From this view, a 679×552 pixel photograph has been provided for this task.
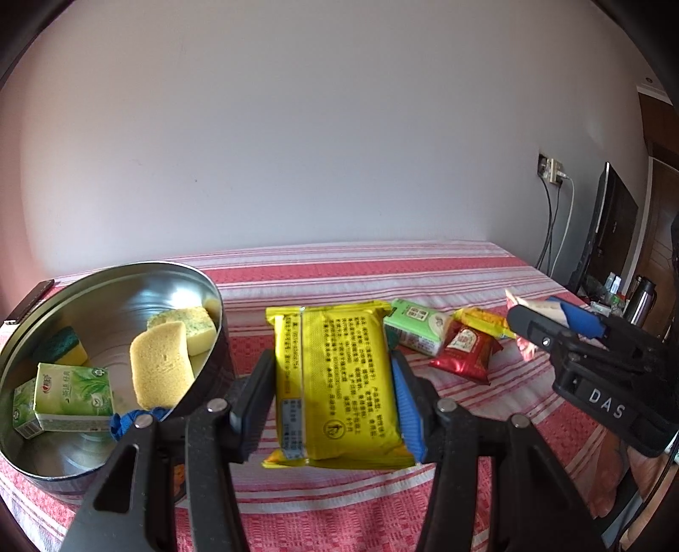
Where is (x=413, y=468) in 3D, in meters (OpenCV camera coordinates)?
(0.052, 0.114, 0.131)

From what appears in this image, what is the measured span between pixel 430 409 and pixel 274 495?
11.2cm

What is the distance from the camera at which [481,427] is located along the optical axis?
66 mm

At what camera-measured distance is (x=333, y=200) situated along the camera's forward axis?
457 millimetres

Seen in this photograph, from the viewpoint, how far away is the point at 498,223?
1.899ft

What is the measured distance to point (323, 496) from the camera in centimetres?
11.6

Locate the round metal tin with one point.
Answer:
[106, 297]

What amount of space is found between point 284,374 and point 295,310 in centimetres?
3.3

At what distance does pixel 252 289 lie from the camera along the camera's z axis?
0.325 m

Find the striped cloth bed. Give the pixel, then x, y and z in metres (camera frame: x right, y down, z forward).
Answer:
(467,272), at (0.234, -0.031, 0.403)

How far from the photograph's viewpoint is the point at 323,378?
98 mm

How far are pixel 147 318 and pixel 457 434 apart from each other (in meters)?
0.293

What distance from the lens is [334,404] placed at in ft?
0.299

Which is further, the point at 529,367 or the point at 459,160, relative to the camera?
the point at 459,160

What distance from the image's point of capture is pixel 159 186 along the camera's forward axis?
0.359 metres

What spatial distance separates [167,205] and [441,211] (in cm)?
55.6

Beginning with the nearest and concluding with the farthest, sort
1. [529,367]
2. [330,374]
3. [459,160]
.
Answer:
[330,374]
[529,367]
[459,160]

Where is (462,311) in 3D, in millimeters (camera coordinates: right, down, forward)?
(139, 22, 252)

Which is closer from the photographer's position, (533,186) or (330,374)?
(330,374)
